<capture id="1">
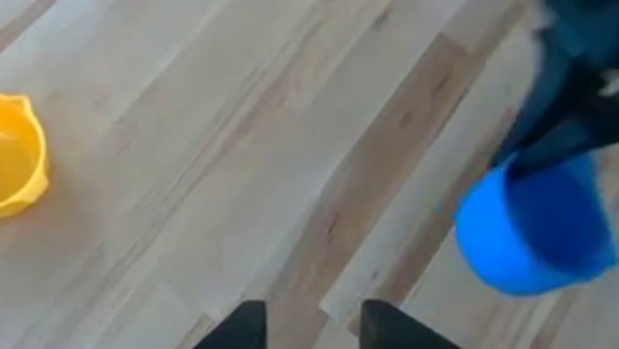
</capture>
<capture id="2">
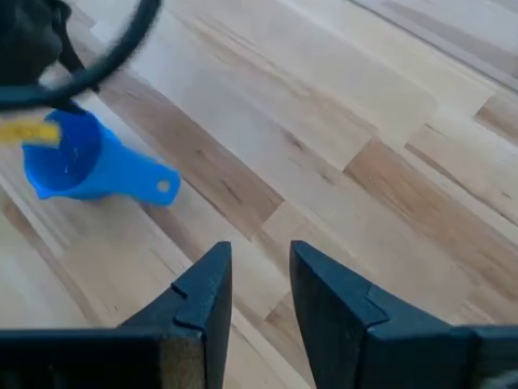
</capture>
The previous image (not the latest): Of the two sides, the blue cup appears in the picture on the right.
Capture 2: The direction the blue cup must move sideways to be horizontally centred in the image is right.
